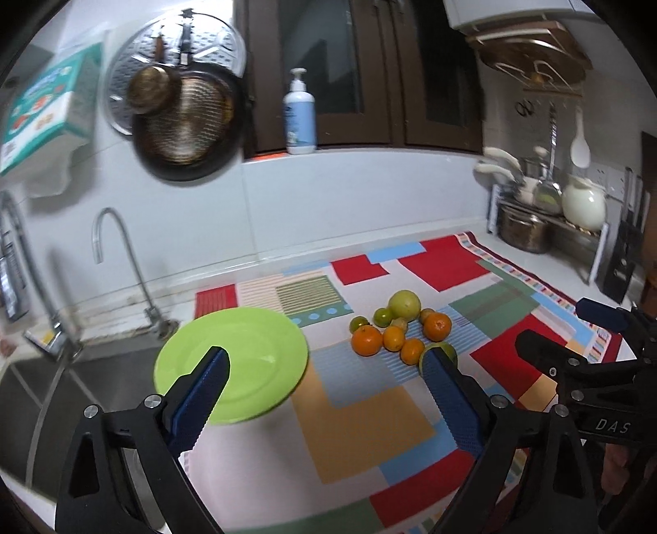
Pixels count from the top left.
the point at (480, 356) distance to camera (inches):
11.6
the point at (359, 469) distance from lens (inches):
7.4
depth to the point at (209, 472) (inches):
7.0
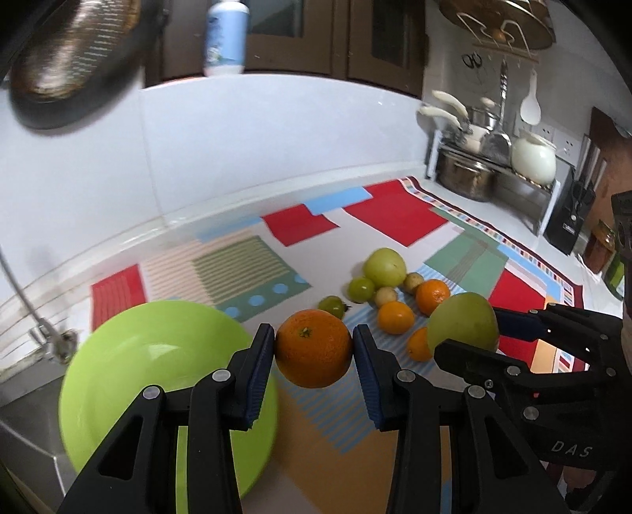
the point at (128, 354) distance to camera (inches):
7.1
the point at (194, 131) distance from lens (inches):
10.4
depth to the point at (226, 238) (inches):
13.5
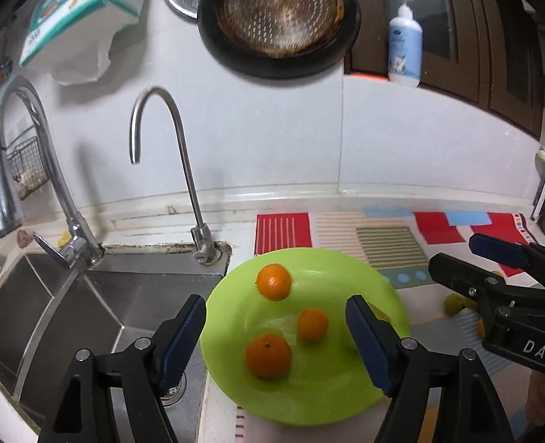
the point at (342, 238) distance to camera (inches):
13.8
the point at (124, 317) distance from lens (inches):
10.4
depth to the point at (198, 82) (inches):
11.6
